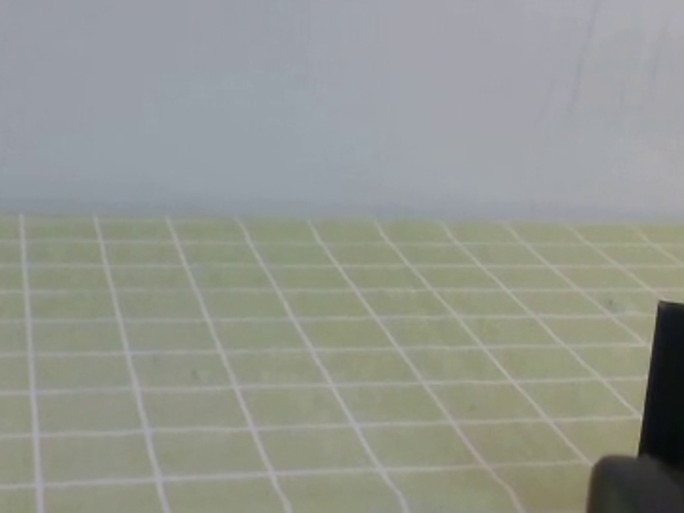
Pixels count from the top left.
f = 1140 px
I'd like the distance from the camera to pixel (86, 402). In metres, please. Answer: 0.514 m from the camera.
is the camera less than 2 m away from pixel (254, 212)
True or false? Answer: True
